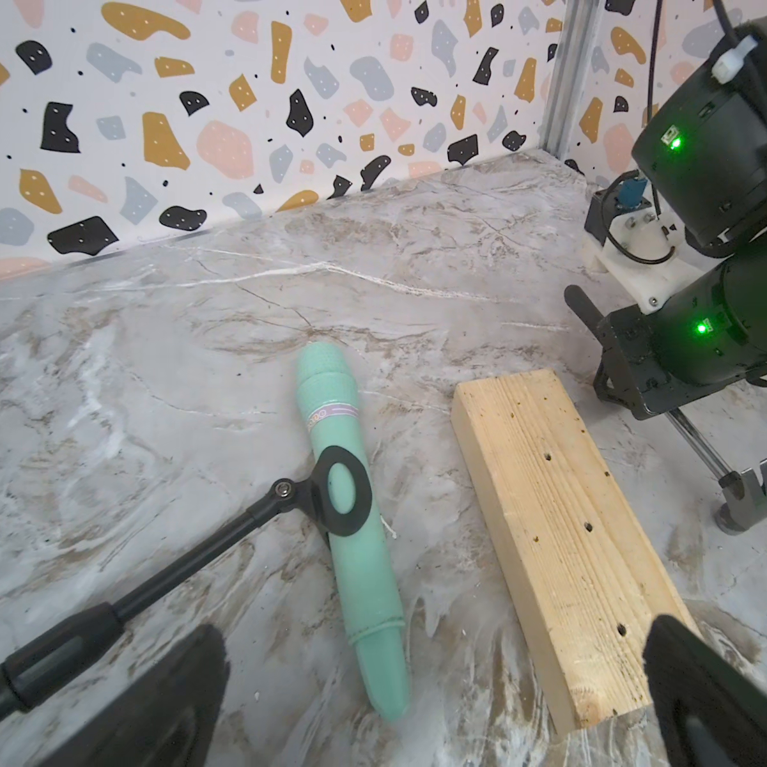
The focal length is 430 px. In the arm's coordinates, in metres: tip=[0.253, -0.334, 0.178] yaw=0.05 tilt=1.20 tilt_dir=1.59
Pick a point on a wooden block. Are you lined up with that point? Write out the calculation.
Wooden block: at (564, 532)
Going straight down, the gripper lands at: (411, 736)
Offset right in the image ≈ 0.084 m
Offset up in the image ≈ 0.086 m
Image right, in the arm's axes = (cos(yaw), sin(yaw)) = (cos(0.05), sin(0.05)) = (0.999, 0.050)
Image up, in the arm's axes = (-sin(yaw), cos(yaw)) = (-0.050, 0.999)
Move = offset right × image right + offset up × image up = 0.084 × (0.999, 0.050) + 0.086 × (-0.050, 0.999) = (0.080, 0.090) m
Target = tip + move = (0.253, -0.334) + (0.080, 0.090) = (0.333, -0.244) m
Length of the move = √(0.080² + 0.090²) = 0.120 m
Lined up (within 0.02 m)? 0.120 ≥ 0.02, so no
